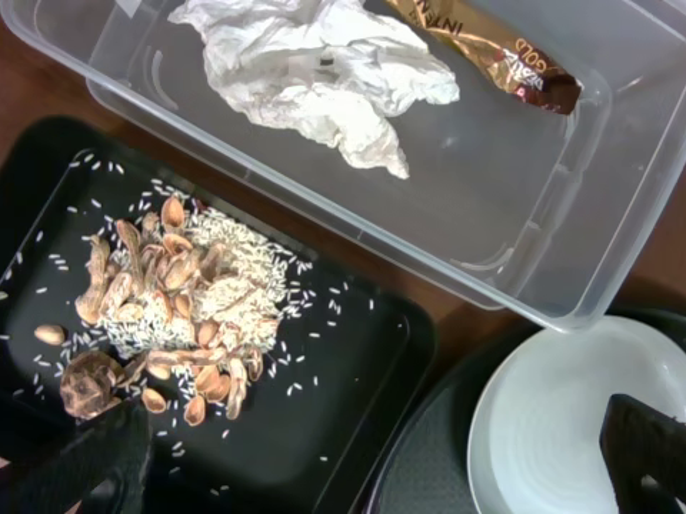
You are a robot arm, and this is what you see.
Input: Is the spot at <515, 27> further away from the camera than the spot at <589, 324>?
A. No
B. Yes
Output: B. Yes
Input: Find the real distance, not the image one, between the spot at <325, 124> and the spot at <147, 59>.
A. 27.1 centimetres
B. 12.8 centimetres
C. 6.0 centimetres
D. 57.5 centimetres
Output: B. 12.8 centimetres
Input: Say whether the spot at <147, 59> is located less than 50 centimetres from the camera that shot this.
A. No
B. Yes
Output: B. Yes
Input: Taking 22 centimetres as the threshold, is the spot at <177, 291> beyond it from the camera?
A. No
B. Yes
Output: B. Yes
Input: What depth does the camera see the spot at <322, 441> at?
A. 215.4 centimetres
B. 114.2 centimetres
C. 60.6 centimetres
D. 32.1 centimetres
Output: D. 32.1 centimetres
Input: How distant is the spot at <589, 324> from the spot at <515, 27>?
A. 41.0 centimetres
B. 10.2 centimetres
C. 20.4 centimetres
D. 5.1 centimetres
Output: C. 20.4 centimetres
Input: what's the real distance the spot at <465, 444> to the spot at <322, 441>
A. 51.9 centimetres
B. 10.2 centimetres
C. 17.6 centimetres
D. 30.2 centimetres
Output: B. 10.2 centimetres
